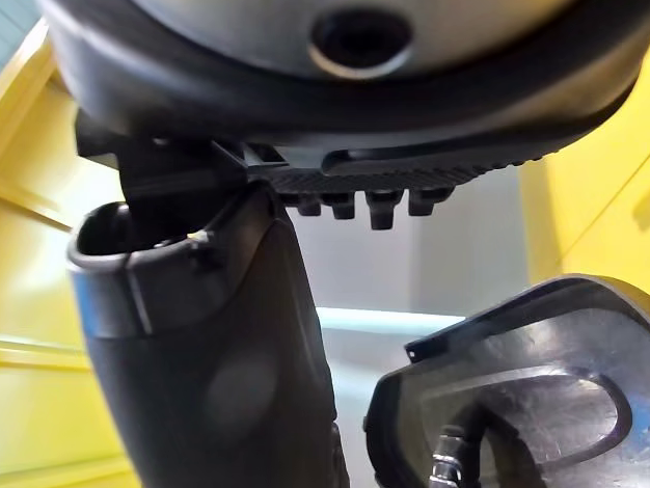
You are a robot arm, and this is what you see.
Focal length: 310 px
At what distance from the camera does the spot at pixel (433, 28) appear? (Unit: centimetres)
4.4 centimetres
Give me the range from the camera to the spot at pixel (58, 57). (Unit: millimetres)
52 millimetres
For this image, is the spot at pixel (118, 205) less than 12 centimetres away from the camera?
yes
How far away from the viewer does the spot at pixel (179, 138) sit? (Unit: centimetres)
5.7 centimetres
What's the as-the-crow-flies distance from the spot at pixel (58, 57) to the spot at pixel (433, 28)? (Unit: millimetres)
61 millimetres
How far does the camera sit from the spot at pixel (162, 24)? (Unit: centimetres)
4.4 centimetres
